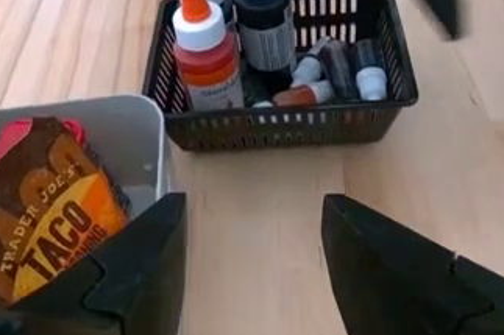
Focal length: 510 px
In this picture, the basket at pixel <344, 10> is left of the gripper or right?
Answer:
right
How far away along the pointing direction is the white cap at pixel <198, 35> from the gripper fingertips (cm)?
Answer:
16.8 cm
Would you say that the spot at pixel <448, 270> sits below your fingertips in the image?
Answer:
yes
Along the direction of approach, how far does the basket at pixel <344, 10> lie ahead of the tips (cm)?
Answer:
24.8 cm
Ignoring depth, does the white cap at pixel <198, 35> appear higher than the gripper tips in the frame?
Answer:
yes
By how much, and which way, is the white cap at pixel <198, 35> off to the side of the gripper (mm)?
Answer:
left 17 mm
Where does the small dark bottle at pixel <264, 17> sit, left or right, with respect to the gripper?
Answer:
right
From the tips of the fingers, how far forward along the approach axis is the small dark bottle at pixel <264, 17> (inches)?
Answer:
8.0 in
